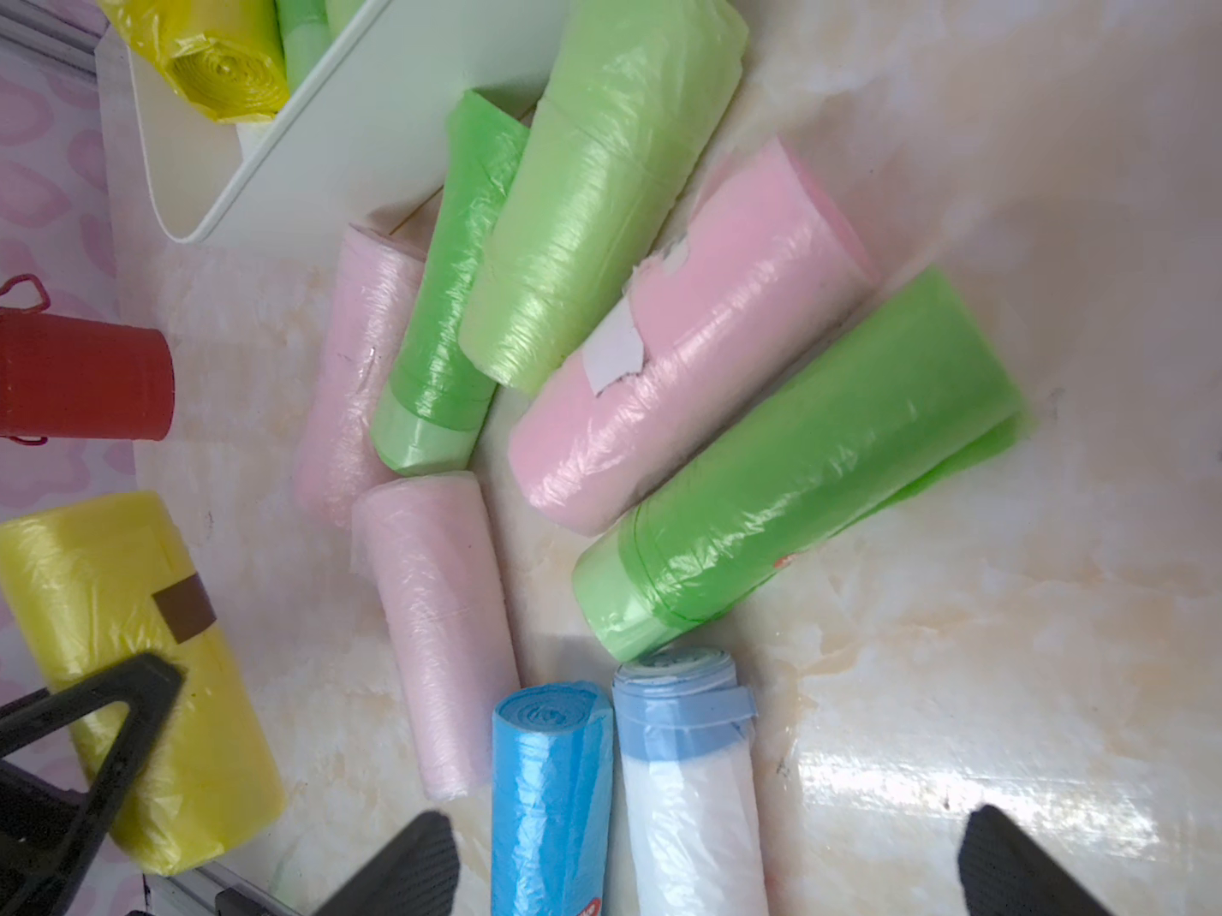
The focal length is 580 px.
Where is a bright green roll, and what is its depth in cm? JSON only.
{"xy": [645, 76], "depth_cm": 17.4}
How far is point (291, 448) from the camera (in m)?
0.39
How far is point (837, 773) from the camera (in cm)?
20.1
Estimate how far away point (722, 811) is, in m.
0.19
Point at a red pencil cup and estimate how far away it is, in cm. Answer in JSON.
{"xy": [50, 376], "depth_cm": 43.4}
